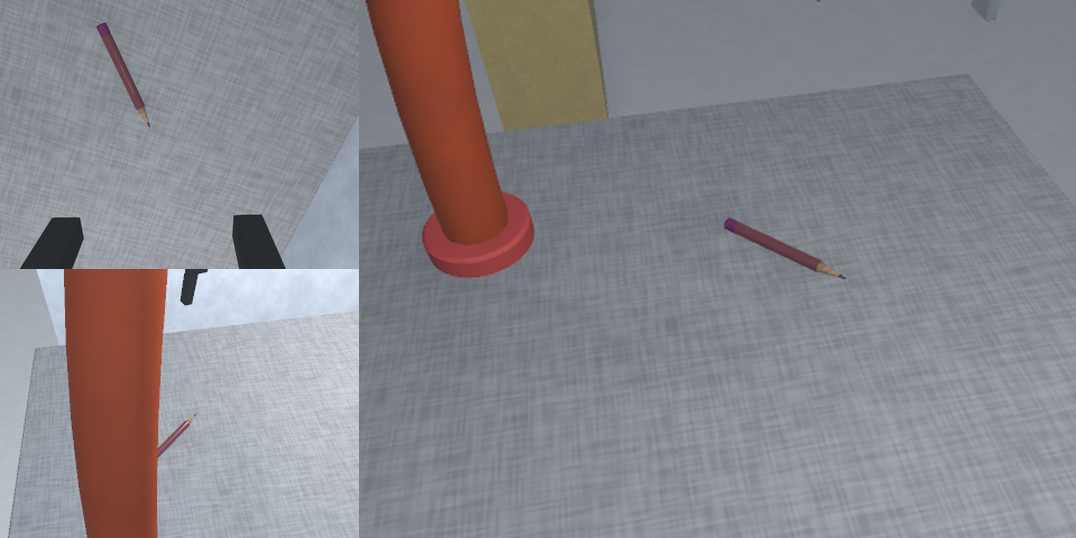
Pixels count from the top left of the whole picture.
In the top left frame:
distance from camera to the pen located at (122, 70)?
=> 31.9 centimeters
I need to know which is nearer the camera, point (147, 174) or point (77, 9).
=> point (77, 9)
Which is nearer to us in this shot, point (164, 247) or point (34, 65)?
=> point (34, 65)
